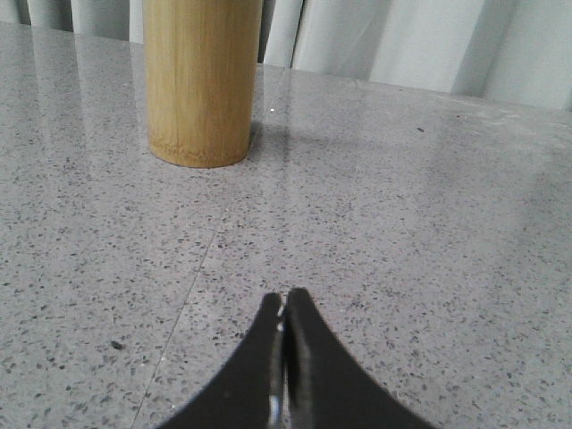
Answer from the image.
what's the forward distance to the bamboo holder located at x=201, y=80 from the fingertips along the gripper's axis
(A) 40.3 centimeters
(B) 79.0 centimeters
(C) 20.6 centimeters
(C) 20.6 centimeters
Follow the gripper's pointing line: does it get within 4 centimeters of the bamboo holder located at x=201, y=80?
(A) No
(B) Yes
(A) No
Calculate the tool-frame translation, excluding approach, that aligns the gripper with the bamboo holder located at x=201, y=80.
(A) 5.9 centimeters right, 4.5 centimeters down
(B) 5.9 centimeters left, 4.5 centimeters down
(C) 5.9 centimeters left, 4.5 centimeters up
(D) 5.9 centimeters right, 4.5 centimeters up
(C) 5.9 centimeters left, 4.5 centimeters up
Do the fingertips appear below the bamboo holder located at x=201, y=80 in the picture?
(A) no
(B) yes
(B) yes
